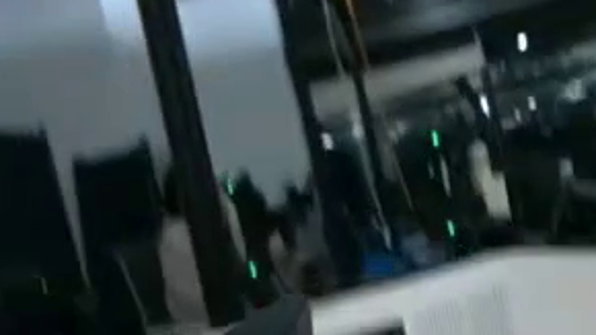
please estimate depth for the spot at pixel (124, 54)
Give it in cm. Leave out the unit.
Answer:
377.5
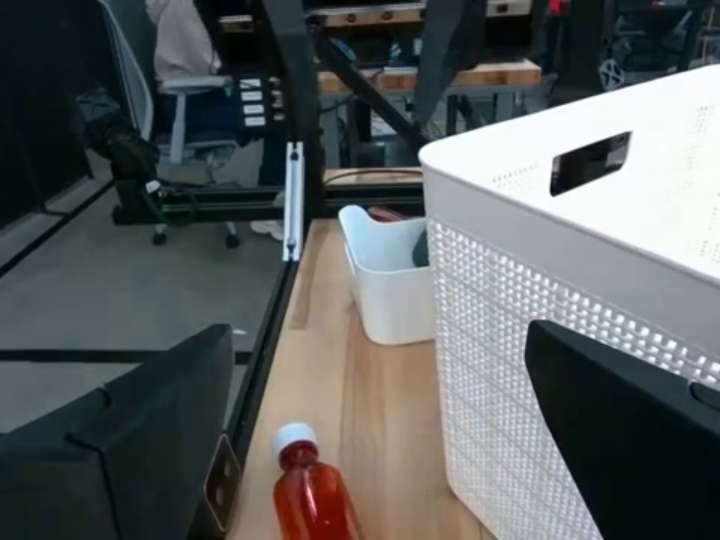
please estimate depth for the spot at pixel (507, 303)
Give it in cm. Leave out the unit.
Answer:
19.4
